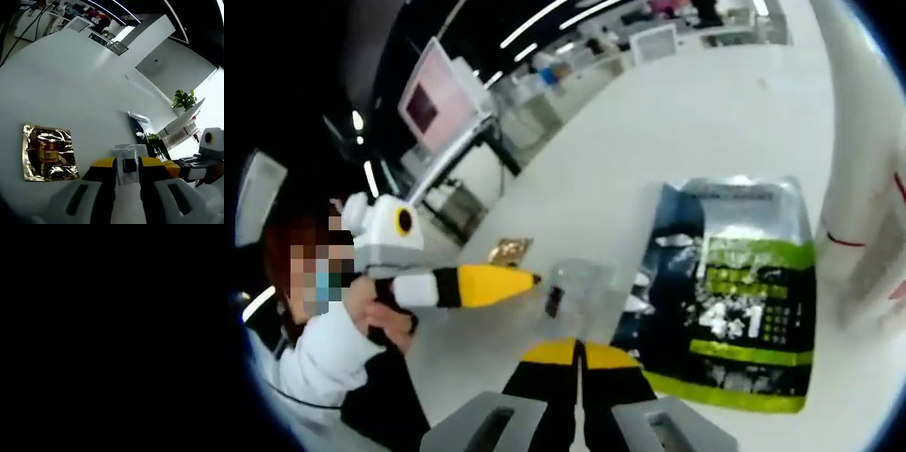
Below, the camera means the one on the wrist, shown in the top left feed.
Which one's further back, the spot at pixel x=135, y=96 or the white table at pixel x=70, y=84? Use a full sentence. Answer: Comparing how far the spot at pixel x=135, y=96 and the white table at pixel x=70, y=84 are from the camera, the farther is the spot at pixel x=135, y=96.
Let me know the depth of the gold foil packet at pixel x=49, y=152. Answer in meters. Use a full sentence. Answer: The depth of the gold foil packet at pixel x=49, y=152 is 0.086 meters.
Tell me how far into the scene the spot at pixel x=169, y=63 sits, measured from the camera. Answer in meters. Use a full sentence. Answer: In camera coordinates, the spot at pixel x=169, y=63 has a depth of 2.523 meters.
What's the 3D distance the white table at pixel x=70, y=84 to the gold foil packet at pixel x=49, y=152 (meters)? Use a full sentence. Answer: A straight line from the white table at pixel x=70, y=84 to the gold foil packet at pixel x=49, y=152 would be 0.138 meters long.
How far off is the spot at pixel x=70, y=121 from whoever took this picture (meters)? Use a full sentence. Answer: The spot at pixel x=70, y=121 appears at a camera distance of 0.132 meters.
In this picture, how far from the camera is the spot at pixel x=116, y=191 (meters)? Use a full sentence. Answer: The spot at pixel x=116, y=191 has a depth from the camera of 0.097 meters.
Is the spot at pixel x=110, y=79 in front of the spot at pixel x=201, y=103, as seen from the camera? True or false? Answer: false
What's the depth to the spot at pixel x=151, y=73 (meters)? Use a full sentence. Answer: The camera sees the spot at pixel x=151, y=73 at a depth of 2.989 meters.
